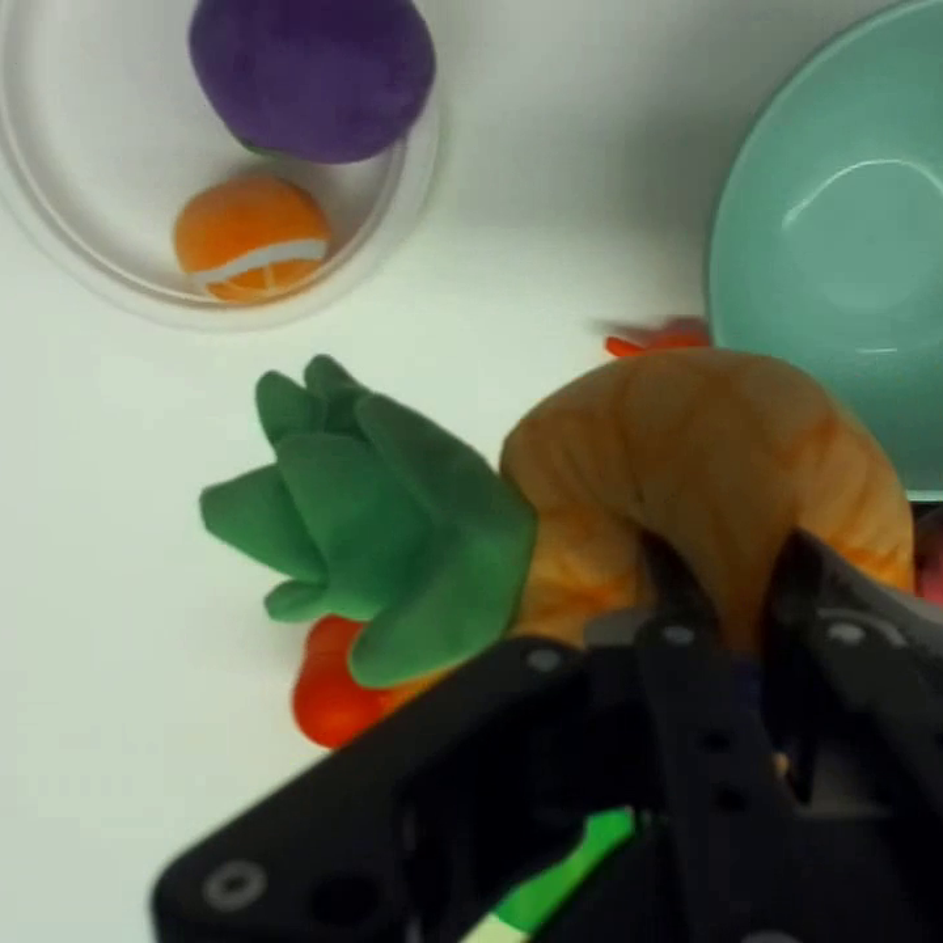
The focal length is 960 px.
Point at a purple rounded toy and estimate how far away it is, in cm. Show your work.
Pixel: (313, 67)
Edges: (199, 81), (432, 81)
Size in the image = 432 - 199 = 233 px
Real size ≈ 7.7 cm
Distance = focal length · real size / size in the image = 960 · 7.7 / 233 = 31.7 cm
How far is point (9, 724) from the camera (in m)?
0.475
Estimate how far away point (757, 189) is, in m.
0.357
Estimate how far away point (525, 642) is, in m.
0.122
